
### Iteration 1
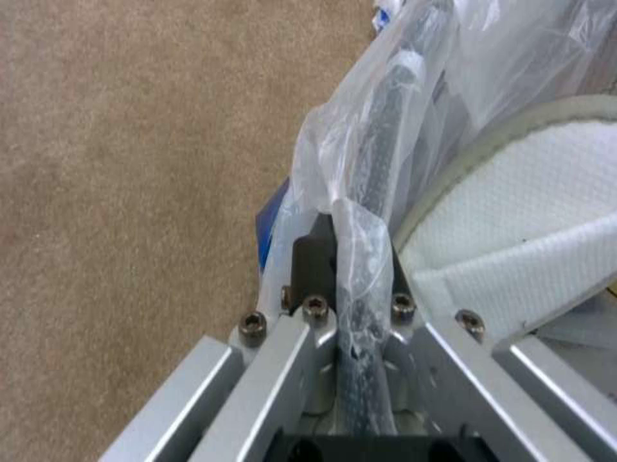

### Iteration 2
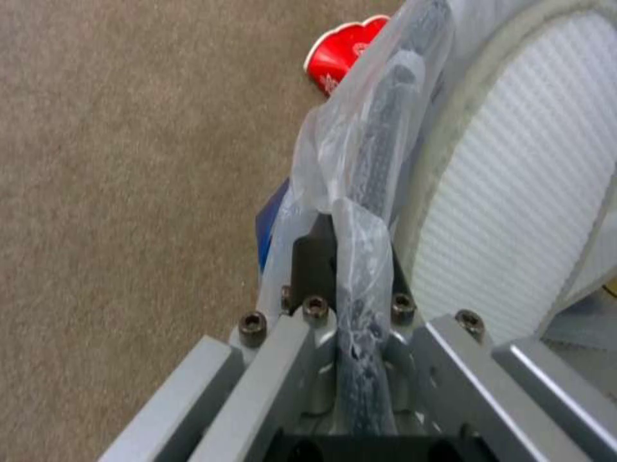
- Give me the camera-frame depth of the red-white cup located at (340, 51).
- Somewhere near 42.8 cm.
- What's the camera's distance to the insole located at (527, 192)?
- 15.6 cm from the camera.
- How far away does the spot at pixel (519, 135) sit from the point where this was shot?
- Maybe 14.4 cm.
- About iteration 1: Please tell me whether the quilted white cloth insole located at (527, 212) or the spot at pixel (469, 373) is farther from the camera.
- The quilted white cloth insole located at (527, 212) is further.
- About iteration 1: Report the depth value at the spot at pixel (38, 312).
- It's about 31.5 cm away.
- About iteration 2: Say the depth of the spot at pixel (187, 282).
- Estimated at 35.0 cm.
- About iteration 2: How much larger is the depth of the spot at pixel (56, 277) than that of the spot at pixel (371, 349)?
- 22.4 cm, approximately.
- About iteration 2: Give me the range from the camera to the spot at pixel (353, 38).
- Somewhere near 43.7 cm.
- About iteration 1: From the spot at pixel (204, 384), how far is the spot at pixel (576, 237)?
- roughly 19.4 cm
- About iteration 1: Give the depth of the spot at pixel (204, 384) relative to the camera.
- Roughly 7.3 cm from the viewpoint.
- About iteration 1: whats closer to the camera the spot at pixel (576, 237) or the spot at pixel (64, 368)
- The nearer one is the spot at pixel (576, 237).
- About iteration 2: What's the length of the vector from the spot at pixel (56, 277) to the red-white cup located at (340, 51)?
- Close to 39.3 cm.
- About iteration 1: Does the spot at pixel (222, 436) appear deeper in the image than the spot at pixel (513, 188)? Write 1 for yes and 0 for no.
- 0
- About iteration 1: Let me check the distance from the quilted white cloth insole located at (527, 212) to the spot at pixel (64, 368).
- Approximately 40.5 cm.
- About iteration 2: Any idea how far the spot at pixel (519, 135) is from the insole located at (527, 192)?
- About 2.6 cm apart.
